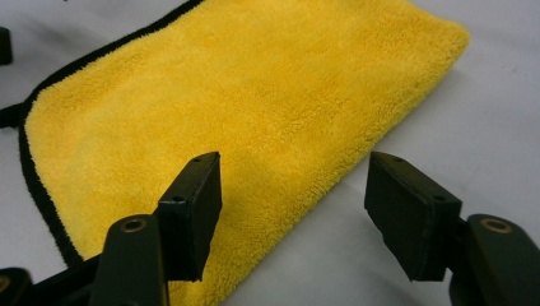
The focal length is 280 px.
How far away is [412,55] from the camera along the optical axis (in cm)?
13.1

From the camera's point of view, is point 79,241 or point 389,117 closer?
point 79,241

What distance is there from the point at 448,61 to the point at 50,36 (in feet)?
0.942

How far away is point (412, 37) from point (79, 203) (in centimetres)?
16.8

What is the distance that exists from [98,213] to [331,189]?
0.302ft

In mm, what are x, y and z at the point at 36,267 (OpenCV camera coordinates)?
(-108, 53, 127)

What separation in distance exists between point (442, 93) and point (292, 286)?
120 mm

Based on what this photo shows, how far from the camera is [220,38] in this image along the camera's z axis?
0.173m

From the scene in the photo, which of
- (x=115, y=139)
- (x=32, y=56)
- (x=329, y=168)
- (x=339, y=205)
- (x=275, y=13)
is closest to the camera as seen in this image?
(x=329, y=168)

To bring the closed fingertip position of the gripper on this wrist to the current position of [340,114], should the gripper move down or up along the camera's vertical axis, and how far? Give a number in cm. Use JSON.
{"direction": "up", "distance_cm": 2.3}

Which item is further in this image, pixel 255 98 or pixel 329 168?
pixel 255 98

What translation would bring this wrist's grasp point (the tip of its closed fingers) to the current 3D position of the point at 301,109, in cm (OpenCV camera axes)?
(0.5, -2.6, 1.0)

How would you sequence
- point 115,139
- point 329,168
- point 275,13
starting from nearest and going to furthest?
1. point 329,168
2. point 115,139
3. point 275,13

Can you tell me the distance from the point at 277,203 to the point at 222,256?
0.025m

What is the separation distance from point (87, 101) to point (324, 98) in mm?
144

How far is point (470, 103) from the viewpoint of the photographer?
13.6 centimetres

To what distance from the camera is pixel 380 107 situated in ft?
0.415

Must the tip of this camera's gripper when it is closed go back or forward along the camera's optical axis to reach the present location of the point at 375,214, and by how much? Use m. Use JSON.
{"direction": "back", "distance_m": 0.025}

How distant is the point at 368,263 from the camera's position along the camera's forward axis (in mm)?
108

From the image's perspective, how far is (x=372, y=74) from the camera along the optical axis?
0.129 meters

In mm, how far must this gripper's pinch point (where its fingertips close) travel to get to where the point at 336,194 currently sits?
26

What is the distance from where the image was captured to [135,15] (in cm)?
22.1

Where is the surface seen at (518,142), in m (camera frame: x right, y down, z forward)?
(0.111, -0.005, 0.123)

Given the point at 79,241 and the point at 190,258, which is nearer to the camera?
the point at 190,258

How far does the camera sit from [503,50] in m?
0.149

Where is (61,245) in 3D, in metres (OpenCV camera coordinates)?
(-0.094, 0.042, 0.124)

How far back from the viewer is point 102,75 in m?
0.184
